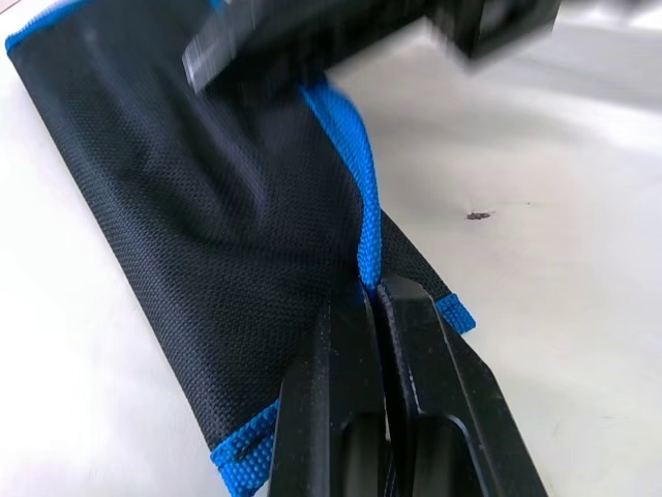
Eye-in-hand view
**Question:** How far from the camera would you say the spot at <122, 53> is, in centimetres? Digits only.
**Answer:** 14.3

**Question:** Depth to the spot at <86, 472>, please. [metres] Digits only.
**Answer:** 0.090

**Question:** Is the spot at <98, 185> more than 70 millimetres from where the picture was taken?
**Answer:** yes

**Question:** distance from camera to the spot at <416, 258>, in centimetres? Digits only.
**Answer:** 10.4

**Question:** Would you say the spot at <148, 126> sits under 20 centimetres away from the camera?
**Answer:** yes

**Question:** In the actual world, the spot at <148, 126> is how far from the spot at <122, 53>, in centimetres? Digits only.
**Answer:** 4.2

